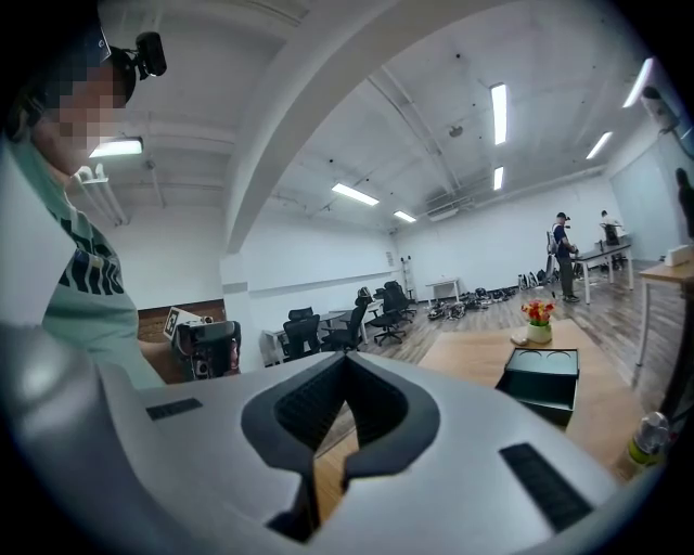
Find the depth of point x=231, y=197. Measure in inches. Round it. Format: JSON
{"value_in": 66}

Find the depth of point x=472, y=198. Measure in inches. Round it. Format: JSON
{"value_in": 157}

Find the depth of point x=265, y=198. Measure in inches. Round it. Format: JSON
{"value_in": 54}

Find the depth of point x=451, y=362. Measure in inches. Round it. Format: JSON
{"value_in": 25}

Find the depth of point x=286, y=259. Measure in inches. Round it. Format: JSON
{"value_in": 130}

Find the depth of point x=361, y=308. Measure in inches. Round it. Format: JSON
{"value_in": 96}

